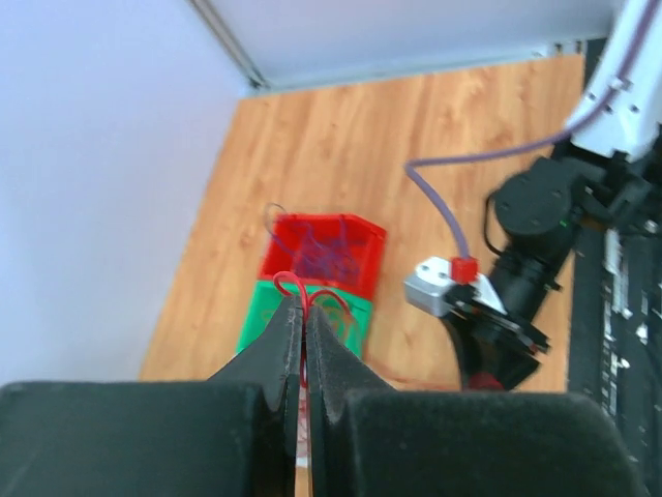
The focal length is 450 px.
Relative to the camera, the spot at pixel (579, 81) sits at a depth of 73.0 cm.
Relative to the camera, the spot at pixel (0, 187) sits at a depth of 60.4 cm.
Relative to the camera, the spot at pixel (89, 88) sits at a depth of 71.7 cm.
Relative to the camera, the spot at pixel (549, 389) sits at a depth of 56.8 cm.
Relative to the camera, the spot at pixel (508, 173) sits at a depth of 71.1 cm.
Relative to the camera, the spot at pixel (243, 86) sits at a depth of 107.1 cm.
